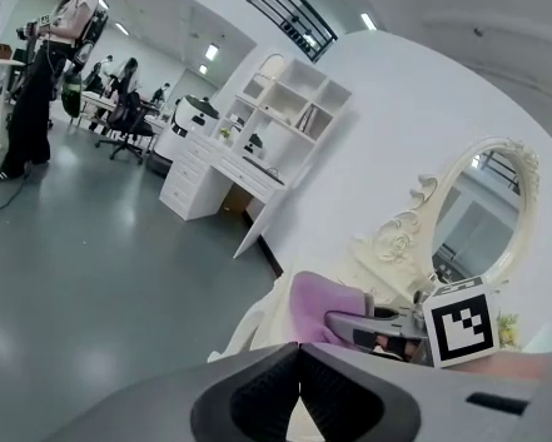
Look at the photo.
Estimate depth: the point at (188, 108). -> 2.11 metres.
So is the point at (242, 104) further from the camera than 3.8 metres, would you say? -> No.
Report the depth value at the point at (234, 268). -> 1.59 metres.
Tell me how far into the scene the point at (407, 380) sits, measured from the camera. -> 0.05 metres.
What is the depth value of the point at (147, 294)? -> 0.90 metres.
Check whether the distance from the camera to the point at (458, 208) exceeds 4.7 metres. -> No.
How far is the point at (194, 278) from where the picture was taken? -> 1.23 metres.
